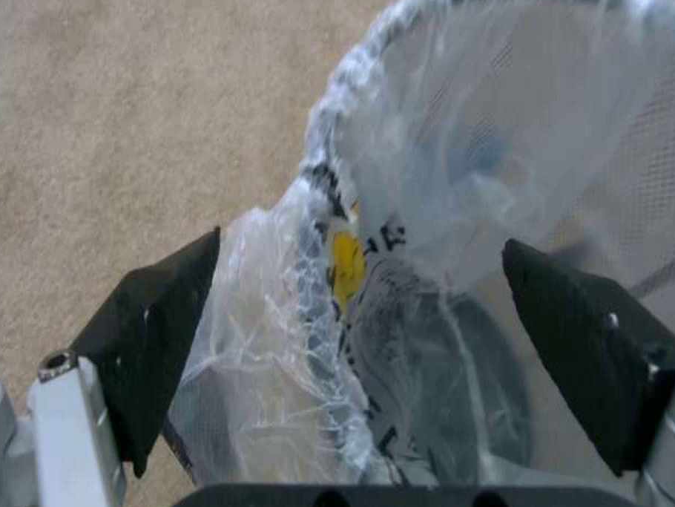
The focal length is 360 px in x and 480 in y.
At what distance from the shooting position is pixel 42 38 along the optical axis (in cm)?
47.4

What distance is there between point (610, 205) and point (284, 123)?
1.096 feet

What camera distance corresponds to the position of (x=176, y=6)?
1.645ft

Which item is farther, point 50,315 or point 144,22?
point 144,22

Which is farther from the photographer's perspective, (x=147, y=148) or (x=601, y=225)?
(x=147, y=148)

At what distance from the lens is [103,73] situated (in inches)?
17.95

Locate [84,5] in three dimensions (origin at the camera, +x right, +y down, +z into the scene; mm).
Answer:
(-361, -265, 498)

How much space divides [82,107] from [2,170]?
101 millimetres

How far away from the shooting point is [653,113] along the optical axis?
172 mm

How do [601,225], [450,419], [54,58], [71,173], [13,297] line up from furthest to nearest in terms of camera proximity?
[54,58]
[71,173]
[13,297]
[450,419]
[601,225]

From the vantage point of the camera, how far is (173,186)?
402 millimetres

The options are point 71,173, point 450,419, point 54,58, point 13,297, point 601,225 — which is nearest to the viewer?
point 601,225

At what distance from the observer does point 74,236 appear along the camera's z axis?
0.378m

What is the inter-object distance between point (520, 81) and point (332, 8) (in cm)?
37.4

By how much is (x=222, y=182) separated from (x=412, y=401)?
0.878 feet

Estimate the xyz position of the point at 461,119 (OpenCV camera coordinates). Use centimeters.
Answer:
(7.7, -6.2, 22.3)

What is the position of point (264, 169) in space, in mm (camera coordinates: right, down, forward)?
(-84, -73, 413)

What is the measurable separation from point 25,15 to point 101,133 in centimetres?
21.7

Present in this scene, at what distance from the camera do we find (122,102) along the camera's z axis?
0.441 meters

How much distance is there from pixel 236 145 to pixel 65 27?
0.974ft

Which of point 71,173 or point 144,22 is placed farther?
point 144,22

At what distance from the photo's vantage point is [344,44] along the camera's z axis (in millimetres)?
483

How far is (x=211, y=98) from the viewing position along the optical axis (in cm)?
44.6
